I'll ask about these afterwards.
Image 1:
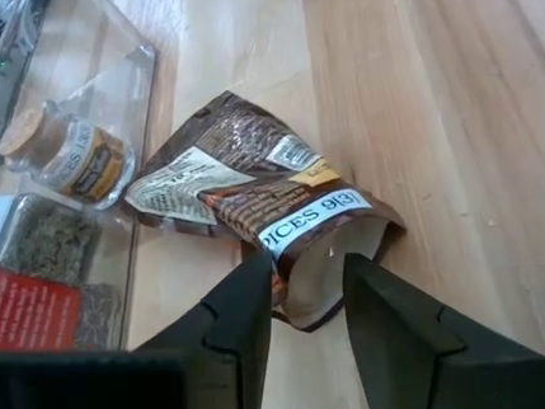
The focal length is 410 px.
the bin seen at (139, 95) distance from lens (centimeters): 25.9
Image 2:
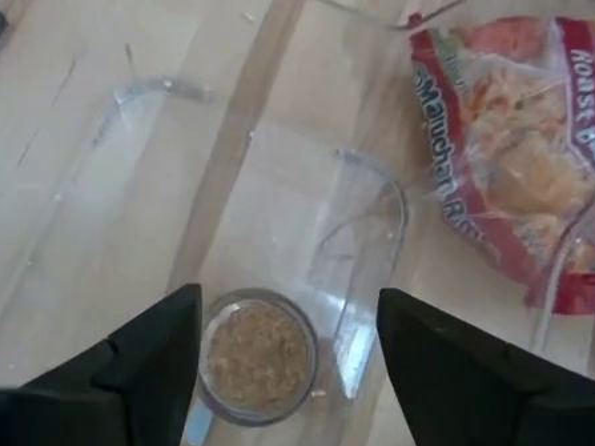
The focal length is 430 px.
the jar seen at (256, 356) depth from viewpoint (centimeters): 17.5
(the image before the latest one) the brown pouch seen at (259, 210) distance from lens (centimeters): 12.7
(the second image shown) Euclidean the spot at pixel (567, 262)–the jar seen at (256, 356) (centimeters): 12.4
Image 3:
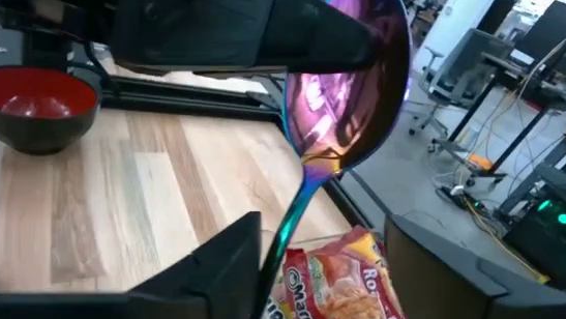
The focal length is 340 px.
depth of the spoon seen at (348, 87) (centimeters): 11.7
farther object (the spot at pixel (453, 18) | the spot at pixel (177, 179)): spot at pixel (453, 18)
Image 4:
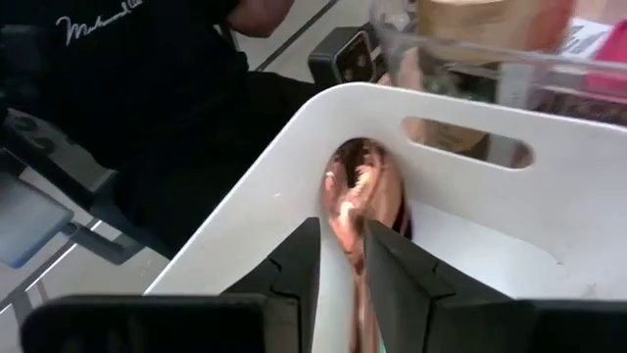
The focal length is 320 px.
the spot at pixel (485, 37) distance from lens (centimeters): 11.8
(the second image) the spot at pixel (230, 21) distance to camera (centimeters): 20.6
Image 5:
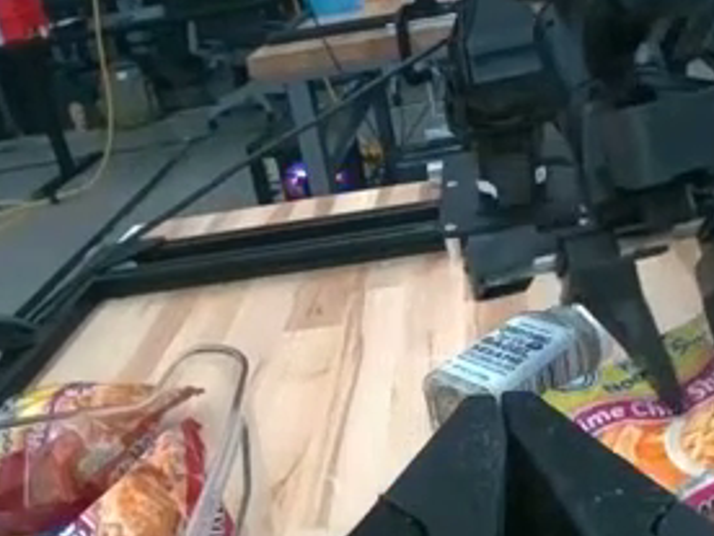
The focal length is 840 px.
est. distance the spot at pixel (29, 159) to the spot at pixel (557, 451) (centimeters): 494.8
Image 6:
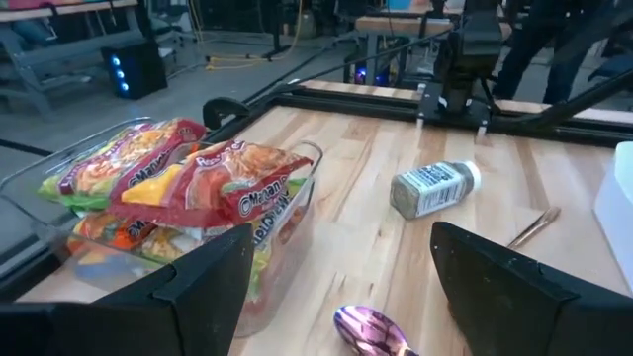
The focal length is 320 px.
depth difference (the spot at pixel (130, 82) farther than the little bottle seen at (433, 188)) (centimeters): 285.1
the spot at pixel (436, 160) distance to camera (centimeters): 49.7
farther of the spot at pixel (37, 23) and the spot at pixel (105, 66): spot at pixel (105, 66)
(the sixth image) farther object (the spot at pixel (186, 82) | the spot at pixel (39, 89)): spot at pixel (186, 82)
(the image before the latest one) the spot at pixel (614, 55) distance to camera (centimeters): 36.4
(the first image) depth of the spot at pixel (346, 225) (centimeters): 11.7
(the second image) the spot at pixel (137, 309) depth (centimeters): 17.0
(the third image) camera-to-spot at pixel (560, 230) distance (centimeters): 222.4
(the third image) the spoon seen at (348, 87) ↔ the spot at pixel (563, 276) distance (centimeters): 291.4
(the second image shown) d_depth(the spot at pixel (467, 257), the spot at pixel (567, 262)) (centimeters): 3.2
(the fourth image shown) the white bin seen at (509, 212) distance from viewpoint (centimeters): 15.4
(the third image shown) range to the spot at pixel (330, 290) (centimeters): 21.6
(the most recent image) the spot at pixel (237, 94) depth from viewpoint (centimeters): 331.7
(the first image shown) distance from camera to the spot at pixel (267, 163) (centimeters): 14.4
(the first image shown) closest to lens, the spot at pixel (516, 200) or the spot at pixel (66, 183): spot at pixel (516, 200)
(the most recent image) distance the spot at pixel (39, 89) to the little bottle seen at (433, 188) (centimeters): 373.2
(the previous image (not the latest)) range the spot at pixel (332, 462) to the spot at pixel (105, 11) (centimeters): 431.0
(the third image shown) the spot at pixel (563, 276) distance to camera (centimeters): 218.9
